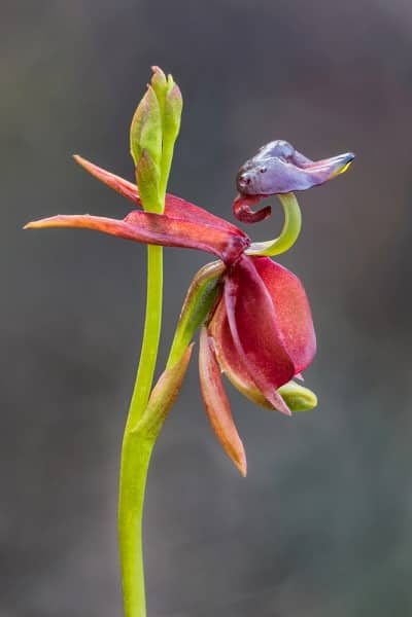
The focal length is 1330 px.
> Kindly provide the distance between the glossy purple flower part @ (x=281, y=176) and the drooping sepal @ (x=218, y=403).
Close to 1.5 centimetres.
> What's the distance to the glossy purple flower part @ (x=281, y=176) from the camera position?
8.5 centimetres, roughly.
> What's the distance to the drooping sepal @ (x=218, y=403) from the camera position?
Roughly 8.6 centimetres.
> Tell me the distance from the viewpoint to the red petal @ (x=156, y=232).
Depth: 8.4 centimetres.
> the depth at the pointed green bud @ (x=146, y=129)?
About 8.5 centimetres.
